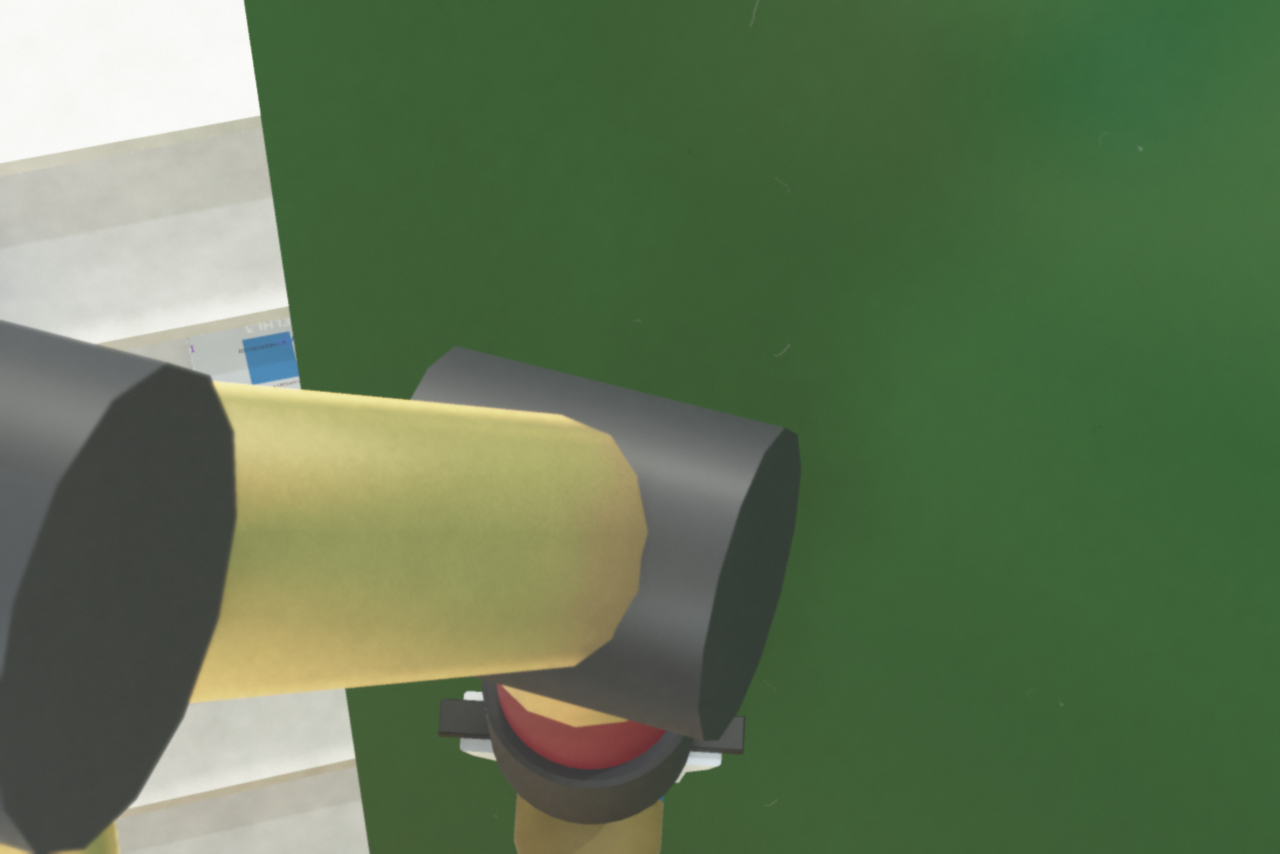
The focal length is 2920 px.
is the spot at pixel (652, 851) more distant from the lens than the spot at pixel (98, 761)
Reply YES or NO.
YES
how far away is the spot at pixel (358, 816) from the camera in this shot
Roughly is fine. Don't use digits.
Two hundred sixteen centimetres
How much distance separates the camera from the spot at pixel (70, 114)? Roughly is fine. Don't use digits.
One hundred sixty centimetres
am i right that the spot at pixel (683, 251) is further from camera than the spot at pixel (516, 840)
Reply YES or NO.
YES
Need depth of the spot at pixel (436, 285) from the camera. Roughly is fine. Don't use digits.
One hundred eighteen centimetres
